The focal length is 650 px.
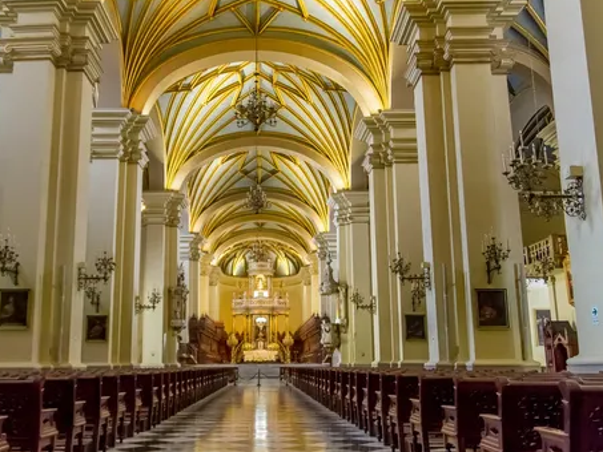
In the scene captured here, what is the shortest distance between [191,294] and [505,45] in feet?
71.9

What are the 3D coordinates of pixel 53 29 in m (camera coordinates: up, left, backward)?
(2.90, 3.65, -9.39)

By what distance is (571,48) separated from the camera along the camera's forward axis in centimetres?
563

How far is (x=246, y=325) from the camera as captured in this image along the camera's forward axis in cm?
4250

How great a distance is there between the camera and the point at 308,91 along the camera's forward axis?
20776mm

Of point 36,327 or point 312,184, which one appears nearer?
point 36,327

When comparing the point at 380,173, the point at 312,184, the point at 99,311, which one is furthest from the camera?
the point at 312,184

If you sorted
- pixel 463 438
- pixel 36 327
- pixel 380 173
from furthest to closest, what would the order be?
pixel 380 173, pixel 36 327, pixel 463 438

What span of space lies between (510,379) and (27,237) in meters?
6.90

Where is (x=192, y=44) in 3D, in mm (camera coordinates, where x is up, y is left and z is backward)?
(4649, 2793, -16476)

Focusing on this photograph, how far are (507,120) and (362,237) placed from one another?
10.7 meters

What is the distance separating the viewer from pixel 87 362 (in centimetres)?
1180

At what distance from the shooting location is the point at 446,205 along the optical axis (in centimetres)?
963

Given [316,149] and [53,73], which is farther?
[316,149]

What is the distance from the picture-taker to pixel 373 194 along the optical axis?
14851mm

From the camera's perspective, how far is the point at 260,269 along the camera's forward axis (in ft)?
141

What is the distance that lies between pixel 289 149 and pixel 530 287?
30.9 feet

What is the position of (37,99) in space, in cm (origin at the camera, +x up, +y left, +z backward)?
(181, 376, -906)

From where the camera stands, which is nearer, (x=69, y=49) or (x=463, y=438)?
(x=463, y=438)

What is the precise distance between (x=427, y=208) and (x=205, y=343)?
26525 mm

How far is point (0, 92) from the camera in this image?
912cm

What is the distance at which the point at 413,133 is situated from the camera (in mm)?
13883

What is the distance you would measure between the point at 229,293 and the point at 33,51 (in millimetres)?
35973
